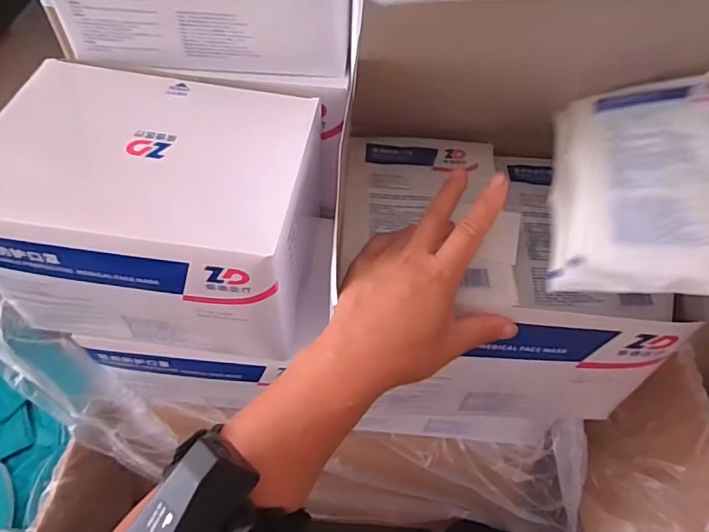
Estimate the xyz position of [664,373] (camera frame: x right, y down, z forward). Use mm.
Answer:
(445, 153, 712)

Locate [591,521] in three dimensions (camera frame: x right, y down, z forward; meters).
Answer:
(0.329, 0.354, 0.698)

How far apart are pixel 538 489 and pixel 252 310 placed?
474 millimetres

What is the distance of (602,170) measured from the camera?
0.988 ft

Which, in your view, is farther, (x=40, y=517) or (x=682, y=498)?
(x=682, y=498)

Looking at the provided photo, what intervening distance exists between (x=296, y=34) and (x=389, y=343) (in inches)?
13.30

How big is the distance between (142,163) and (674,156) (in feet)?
1.270

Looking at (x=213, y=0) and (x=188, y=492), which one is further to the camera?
(x=213, y=0)

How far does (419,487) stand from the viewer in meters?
0.650

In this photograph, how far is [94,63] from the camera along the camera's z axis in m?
0.491

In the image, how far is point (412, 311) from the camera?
0.292 m

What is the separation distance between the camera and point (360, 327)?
293mm

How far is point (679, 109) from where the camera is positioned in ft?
1.039

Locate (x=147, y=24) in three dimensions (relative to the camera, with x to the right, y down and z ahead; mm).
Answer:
(-188, -220, 458)

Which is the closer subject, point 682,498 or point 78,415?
point 78,415

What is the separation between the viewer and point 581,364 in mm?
379

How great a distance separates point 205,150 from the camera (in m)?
0.428

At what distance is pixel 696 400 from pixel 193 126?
717mm

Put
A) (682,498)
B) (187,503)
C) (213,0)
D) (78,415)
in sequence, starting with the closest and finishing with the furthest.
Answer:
1. (187,503)
2. (213,0)
3. (78,415)
4. (682,498)

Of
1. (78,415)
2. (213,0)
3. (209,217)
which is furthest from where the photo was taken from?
(78,415)

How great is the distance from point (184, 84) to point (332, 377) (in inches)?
13.18

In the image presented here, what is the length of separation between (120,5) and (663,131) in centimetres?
44.7

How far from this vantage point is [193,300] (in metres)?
0.415
